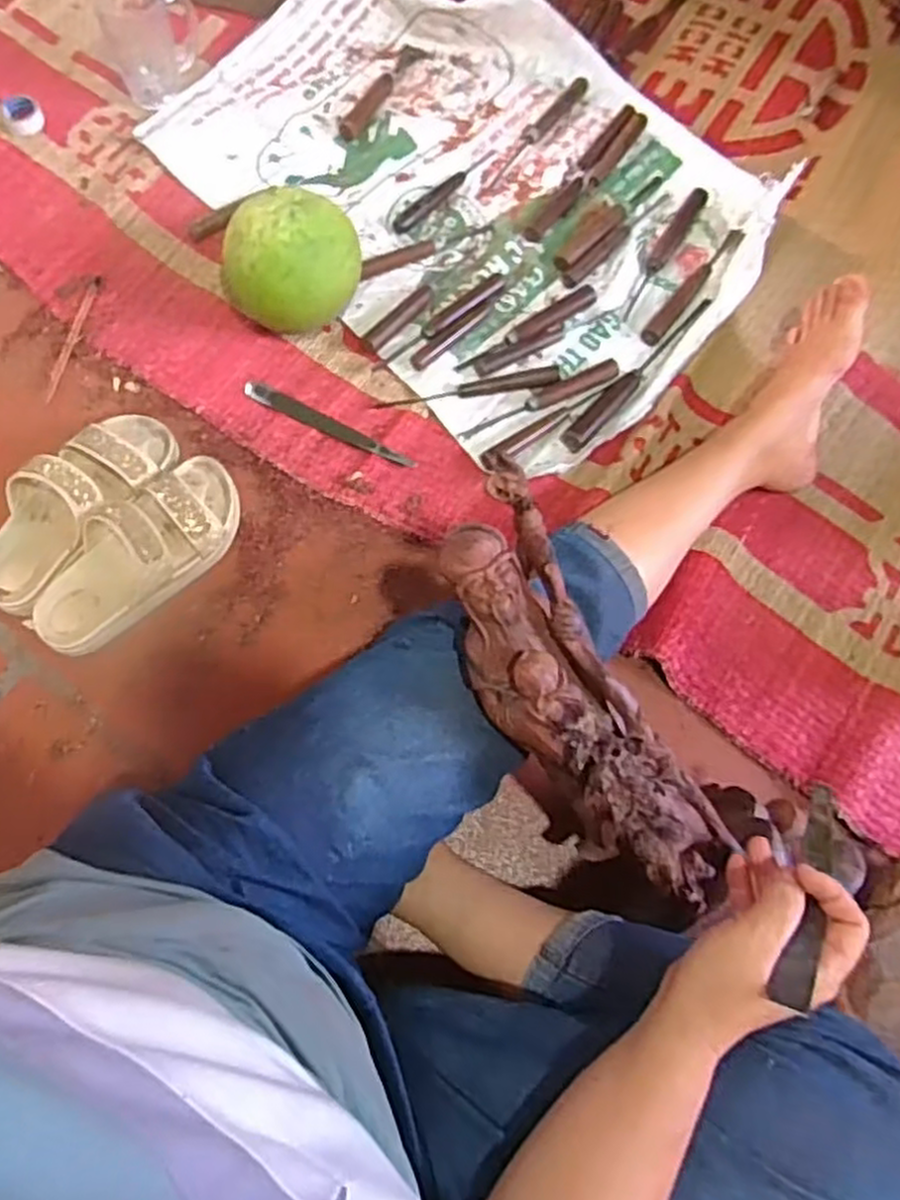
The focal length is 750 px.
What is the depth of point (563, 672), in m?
0.502
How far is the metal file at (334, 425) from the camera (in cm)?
79.3
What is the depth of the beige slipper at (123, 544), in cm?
71.3
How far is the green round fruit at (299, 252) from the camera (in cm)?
77.0
